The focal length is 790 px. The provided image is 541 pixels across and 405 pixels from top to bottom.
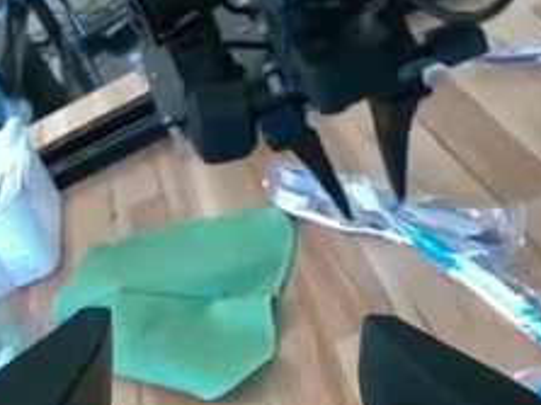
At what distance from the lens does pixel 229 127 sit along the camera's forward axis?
48.7 centimetres

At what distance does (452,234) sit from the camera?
20.65 inches

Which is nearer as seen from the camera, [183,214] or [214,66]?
[214,66]

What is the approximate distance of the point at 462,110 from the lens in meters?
0.63

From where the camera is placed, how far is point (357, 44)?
1.459 ft

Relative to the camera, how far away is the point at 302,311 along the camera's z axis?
530 mm

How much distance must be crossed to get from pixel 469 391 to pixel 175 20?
20.26 inches

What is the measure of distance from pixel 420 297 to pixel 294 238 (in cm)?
11.9

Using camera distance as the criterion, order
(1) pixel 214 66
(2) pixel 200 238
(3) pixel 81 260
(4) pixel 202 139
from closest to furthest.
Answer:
(4) pixel 202 139, (1) pixel 214 66, (2) pixel 200 238, (3) pixel 81 260

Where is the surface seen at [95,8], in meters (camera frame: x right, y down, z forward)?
(-0.589, -0.649, 2.594)

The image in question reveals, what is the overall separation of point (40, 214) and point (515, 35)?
42.8 cm

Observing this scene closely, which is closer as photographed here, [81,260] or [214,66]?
[214,66]

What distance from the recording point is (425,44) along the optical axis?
488mm

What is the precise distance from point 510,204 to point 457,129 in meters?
0.10

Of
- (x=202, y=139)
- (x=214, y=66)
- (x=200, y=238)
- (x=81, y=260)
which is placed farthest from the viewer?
(x=81, y=260)

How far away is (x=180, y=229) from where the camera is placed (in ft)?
2.11

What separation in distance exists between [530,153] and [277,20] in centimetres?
21.1

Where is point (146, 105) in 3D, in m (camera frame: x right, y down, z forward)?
(-0.128, -0.099, 0.798)

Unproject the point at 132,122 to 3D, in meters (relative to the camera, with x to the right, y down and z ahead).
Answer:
(-0.145, -0.082, 0.803)

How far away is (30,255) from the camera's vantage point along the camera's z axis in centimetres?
65.3

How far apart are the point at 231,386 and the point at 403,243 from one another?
15.1 centimetres

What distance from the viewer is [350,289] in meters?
0.53
